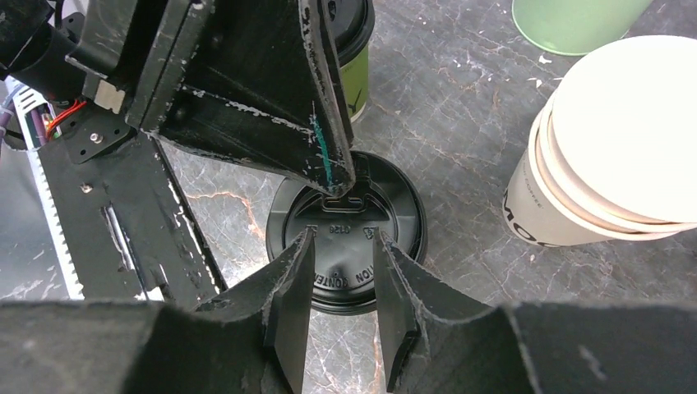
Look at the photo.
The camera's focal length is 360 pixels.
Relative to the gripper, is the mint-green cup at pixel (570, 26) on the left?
No
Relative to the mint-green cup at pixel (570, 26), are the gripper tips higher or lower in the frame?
In the frame, the gripper tips appear lower than the mint-green cup at pixel (570, 26).
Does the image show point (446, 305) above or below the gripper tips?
In the image, point (446, 305) is below the gripper tips.
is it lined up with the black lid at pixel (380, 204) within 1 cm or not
No
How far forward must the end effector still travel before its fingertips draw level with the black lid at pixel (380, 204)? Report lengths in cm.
About 3.3 cm along the axis.
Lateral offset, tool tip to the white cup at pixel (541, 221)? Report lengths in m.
Should be 0.120 m right.
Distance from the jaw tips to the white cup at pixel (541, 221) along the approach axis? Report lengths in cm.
Around 4.4 cm forward.
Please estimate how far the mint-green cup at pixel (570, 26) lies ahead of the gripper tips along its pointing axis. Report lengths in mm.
219 mm from the fingertips.
